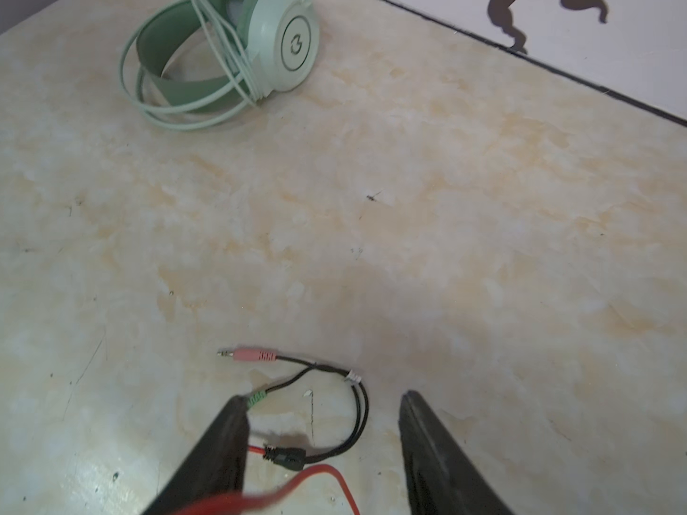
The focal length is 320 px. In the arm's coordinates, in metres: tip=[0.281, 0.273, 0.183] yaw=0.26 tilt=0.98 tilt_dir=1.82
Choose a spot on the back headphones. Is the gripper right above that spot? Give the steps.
Back headphones: at (265, 52)
Going straight down, the gripper lands at: (318, 415)
Offset right in the picture ≈ -0.052 m
Offset up in the picture ≈ 0.300 m
Picture right, in the arm's axes = (cos(yaw), sin(yaw)) = (cos(0.26), sin(0.26)) = (0.966, 0.257)
Picture up, in the arm's axes = (-sin(yaw), cos(yaw)) = (-0.257, 0.966)
Move = offset right * picture right + offset up * picture up = -0.052 * (0.966, 0.257) + 0.300 * (-0.257, 0.966) = (-0.127, 0.276) m
Target = tip + move = (0.281, 0.273) + (-0.127, 0.276) = (0.154, 0.549) m
Length of the move = sqrt((-0.127)^2 + 0.276^2) = 0.304 m
Lined up (within 0.02 m)? 0.304 >= 0.02, so no
